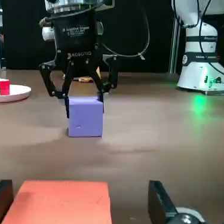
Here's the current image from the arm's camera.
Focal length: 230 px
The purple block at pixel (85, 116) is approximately 0.06 m in width.
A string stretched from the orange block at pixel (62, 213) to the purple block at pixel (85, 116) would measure 0.27 m.
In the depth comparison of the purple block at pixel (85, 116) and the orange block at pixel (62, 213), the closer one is the orange block.
